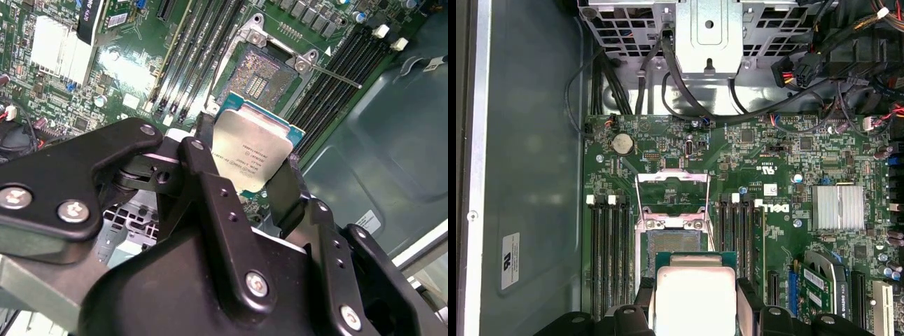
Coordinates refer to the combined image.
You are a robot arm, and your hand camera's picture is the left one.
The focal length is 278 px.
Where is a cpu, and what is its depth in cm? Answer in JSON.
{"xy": [255, 150], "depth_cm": 14.5}
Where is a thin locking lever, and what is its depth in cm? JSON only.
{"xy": [335, 74], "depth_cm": 24.3}
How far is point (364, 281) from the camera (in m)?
0.099
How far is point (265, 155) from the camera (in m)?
0.146
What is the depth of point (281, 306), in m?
0.069
